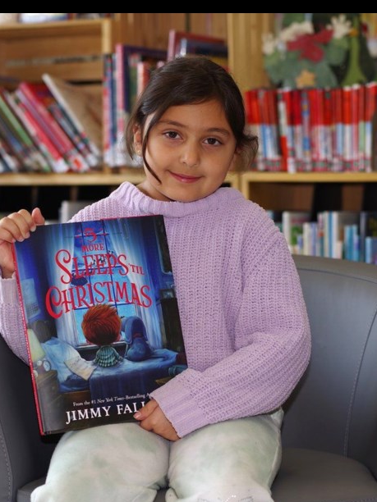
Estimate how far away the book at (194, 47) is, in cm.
271.7
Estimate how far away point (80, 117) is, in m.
2.92
